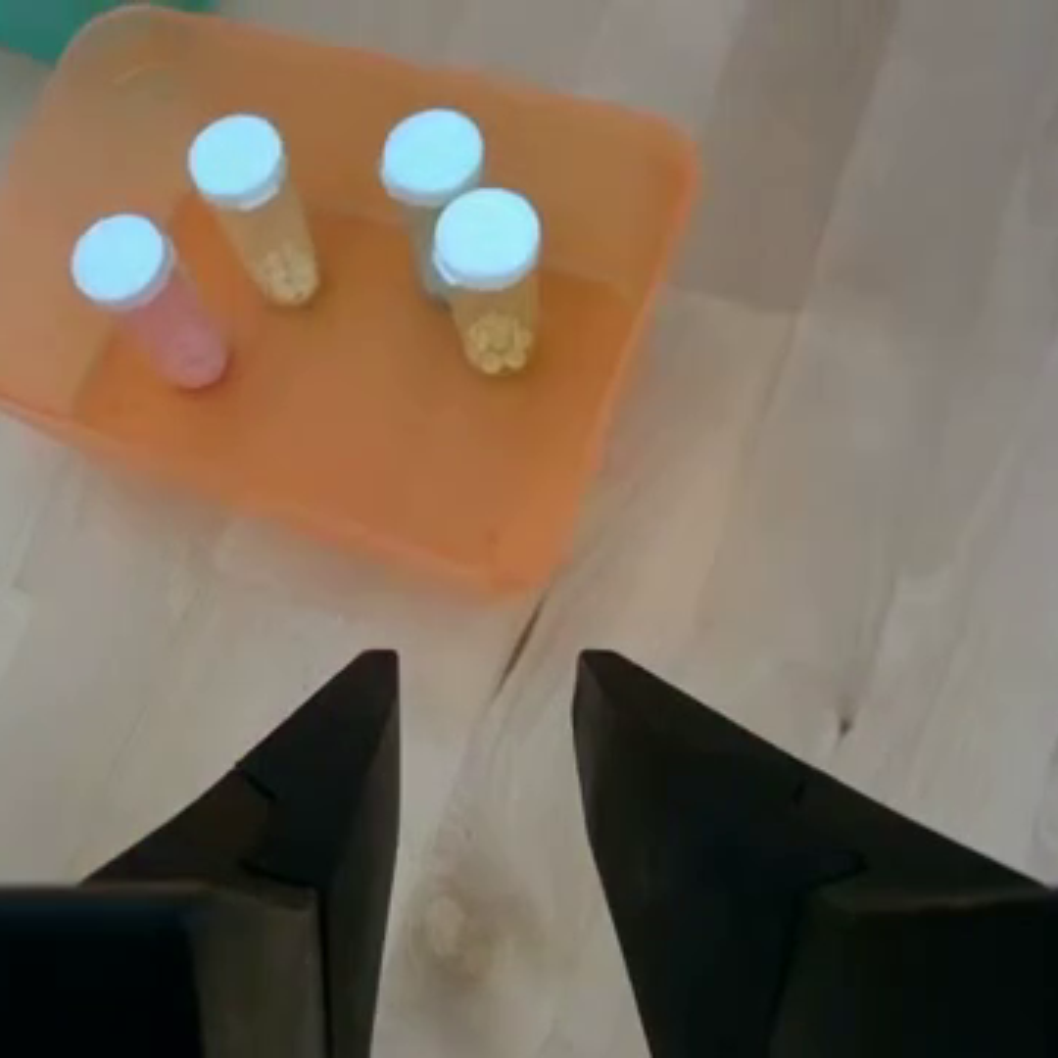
Of the white cap at (486,248) and the orange bin at (427,459), the smaller one in real life is the white cap.
Horizontal move in the image needed to bring the bottle at (127,274) to the white cap at (486,248): right.
In this photo, the way the orange bin at (427,459) must go, left or right, to reach the bottle at (127,274) is left.
